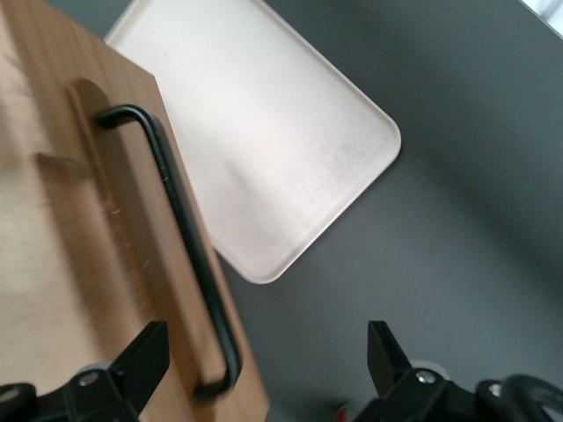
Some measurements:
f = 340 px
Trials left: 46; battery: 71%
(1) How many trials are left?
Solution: There are 46 trials left.
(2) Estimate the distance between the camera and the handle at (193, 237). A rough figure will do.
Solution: About 19 cm
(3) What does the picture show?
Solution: A cream tray lies on a grey surface beside a wooden piece with a black handle, with black gripper fingers at the bottom edge.
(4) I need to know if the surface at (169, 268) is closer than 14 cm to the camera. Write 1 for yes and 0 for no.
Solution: 0
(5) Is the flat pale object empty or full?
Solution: Empty
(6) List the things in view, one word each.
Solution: Tray, handle, wood, gripper
